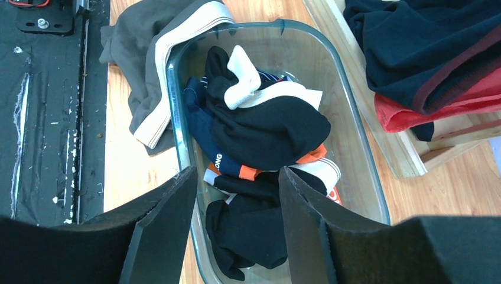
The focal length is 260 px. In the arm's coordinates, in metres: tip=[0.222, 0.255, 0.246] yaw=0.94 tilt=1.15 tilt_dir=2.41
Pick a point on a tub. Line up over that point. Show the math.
Tub: pixel (172, 100)
Going straight down, the gripper lands at: (208, 195)
Error right in the picture ≈ -0.053 m
Error up in the picture ≈ 0.106 m
Picture right, in the arm's axes = (cos(yaw), sin(yaw)) = (cos(0.94), sin(0.94)) = (0.590, 0.808)
Picture up, in the arm's axes = (-sin(yaw), cos(yaw)) = (-0.808, 0.590)
Move = error right · picture right + error up · picture up = -0.053 · (0.590, 0.808) + 0.106 · (-0.808, 0.590) = (-0.117, 0.020) m
Goal = tip + move = (0.222, 0.255) + (-0.117, 0.020) = (0.105, 0.275) m
Distance to move = √((-0.117)² + 0.020²) = 0.119 m
Lined up already (within 0.02 m)? 0.119 ≥ 0.02, so no
